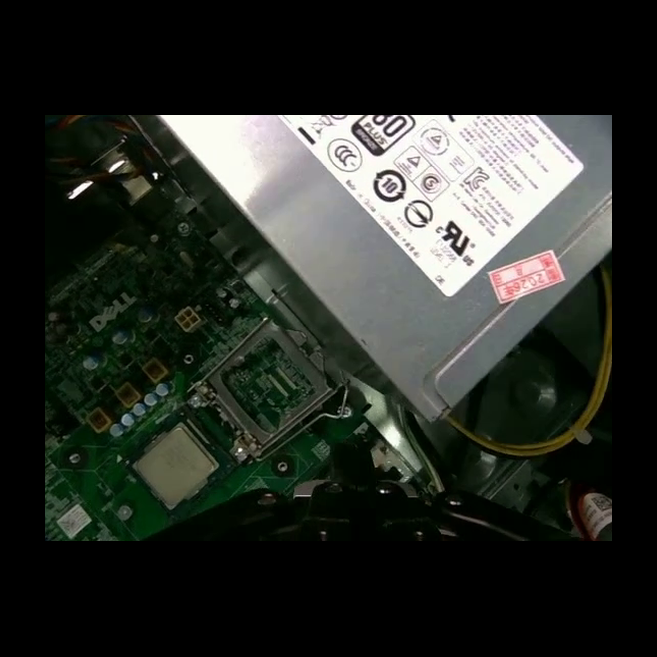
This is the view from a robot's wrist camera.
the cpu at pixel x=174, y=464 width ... 1.3 inches
